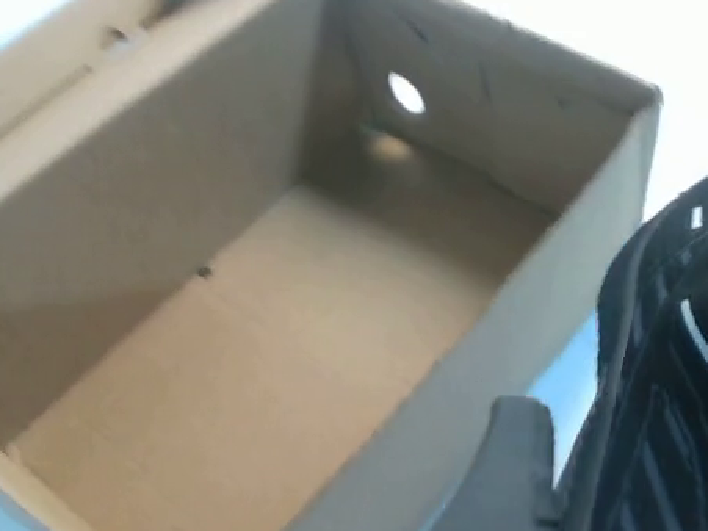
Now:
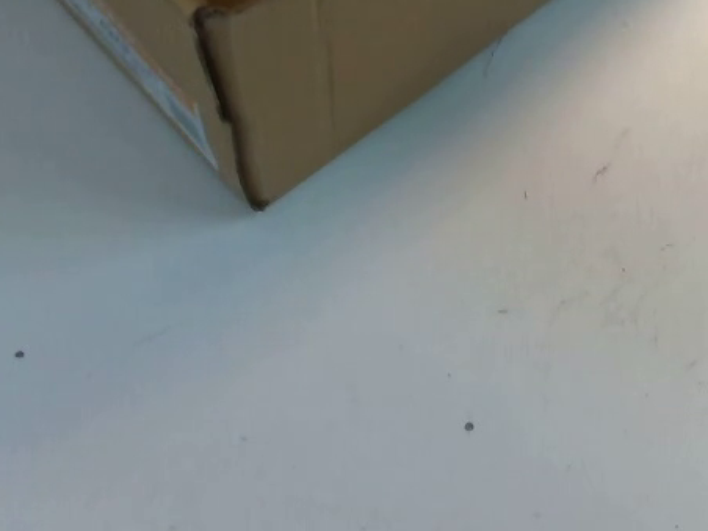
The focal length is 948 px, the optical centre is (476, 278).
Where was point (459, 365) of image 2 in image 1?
out of view
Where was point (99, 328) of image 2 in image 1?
out of view
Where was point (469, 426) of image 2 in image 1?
out of view
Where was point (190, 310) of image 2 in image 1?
out of view
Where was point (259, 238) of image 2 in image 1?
out of view
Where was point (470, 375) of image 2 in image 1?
out of view
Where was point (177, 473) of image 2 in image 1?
out of view
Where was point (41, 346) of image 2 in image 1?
out of view
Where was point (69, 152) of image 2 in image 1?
out of view
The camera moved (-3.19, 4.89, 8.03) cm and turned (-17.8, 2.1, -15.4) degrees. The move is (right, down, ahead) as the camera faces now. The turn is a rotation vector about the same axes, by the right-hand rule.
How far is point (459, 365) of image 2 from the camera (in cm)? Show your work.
Same point in image 1: out of view, so can't triangulate
Estimated depth ≈ 37.7 cm
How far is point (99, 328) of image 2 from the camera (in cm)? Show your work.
Same point in image 1: out of view, so can't triangulate
Estimated depth ≈ 37.1 cm
